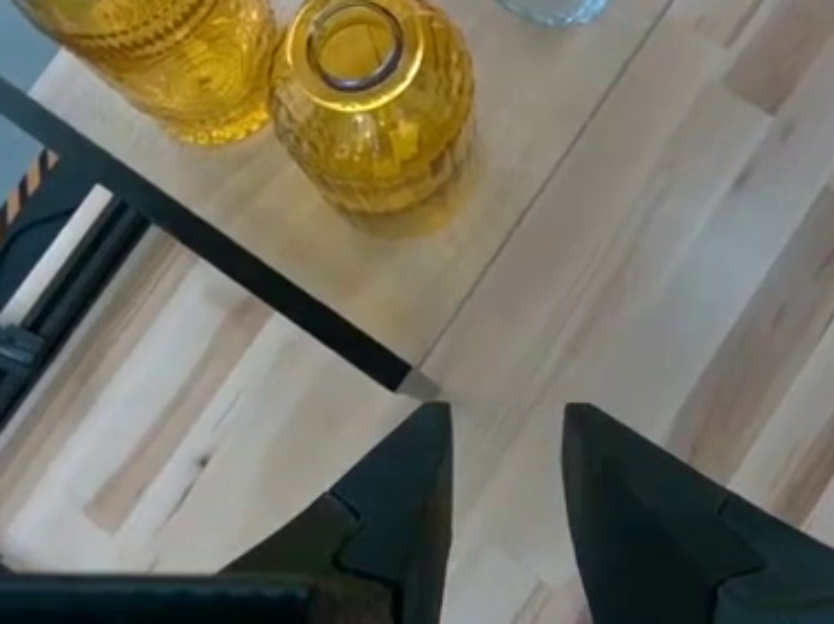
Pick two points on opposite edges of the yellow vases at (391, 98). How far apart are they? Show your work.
True size ≈ 5.6 cm
Edges: (276, 93), (474, 103)
Size in pixels = √((474 − 276)² + (103 − 93)²) = 198 px
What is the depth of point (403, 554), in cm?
6.3
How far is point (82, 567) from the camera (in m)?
0.410
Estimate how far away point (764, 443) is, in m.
0.395
